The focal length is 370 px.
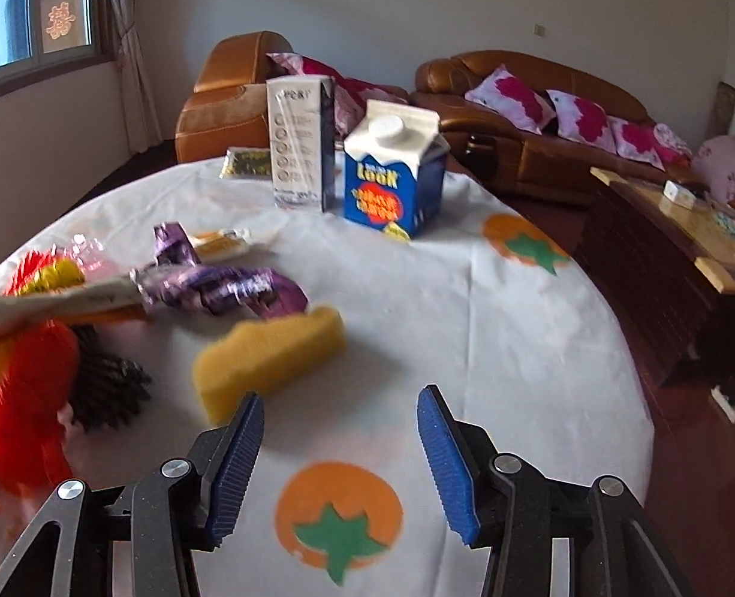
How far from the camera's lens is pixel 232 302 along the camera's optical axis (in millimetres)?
207

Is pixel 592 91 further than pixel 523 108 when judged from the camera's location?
Yes

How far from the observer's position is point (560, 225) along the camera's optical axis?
1.72m

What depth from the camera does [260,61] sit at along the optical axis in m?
1.20

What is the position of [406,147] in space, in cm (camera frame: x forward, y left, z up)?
(28.2, -3.3, 12.2)

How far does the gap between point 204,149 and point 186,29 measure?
1.73 meters

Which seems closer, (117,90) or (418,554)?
(418,554)

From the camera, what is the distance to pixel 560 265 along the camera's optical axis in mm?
290

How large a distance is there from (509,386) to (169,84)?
9.471 feet

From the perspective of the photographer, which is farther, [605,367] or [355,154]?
[355,154]

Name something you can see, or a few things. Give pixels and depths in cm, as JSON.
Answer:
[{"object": "white tablecloth", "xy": [492, 330], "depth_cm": 23.3}, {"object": "yellow sponge", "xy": [270, 354], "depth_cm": 17.5}]

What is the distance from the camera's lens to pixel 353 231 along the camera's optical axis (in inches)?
12.84

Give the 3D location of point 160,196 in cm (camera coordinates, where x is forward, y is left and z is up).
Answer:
(36.6, 23.5, 11.9)

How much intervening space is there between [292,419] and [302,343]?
0.130 feet

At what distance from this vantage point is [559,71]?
2.05 m

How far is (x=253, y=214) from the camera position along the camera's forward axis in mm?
343

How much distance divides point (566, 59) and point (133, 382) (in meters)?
3.31

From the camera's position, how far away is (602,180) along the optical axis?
4.008 feet
